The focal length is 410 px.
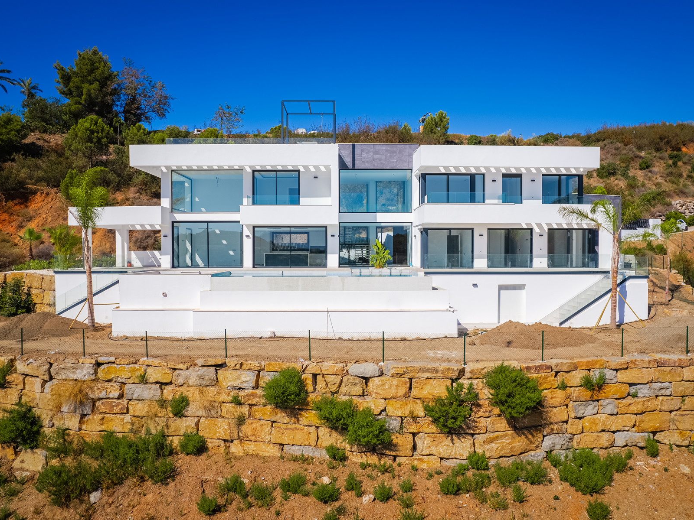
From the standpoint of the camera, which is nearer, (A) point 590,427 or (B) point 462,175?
(A) point 590,427

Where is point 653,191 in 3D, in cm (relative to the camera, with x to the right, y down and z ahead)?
(2641, -588, 3478)

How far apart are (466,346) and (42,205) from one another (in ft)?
124

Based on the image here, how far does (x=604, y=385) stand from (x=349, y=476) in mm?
6847

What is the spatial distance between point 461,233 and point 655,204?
2533cm

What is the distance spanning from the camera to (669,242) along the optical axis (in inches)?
1114

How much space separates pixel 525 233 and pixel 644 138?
3933cm

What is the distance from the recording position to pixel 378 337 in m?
14.3

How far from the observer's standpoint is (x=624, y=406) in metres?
10.4

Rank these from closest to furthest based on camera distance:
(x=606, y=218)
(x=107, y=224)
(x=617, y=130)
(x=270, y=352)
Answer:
(x=270, y=352) → (x=606, y=218) → (x=107, y=224) → (x=617, y=130)

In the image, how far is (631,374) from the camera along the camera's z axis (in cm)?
1043

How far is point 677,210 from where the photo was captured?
3470cm

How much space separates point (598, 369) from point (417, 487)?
5469 millimetres

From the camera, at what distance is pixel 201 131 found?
140 ft

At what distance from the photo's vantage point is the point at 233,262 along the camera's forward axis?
22.2 metres

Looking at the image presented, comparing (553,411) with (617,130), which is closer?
(553,411)

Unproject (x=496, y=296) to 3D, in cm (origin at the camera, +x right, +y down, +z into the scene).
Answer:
(659, 159, 1786)

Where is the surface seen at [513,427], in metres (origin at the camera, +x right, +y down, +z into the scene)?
(4.02, 4.06, 9.82)

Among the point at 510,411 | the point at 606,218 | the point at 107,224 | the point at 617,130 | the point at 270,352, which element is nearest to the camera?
the point at 510,411

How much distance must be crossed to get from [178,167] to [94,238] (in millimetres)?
15651

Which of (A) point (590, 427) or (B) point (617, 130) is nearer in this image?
(A) point (590, 427)

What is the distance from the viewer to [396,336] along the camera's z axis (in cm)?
1431

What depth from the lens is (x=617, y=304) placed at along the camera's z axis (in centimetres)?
1727
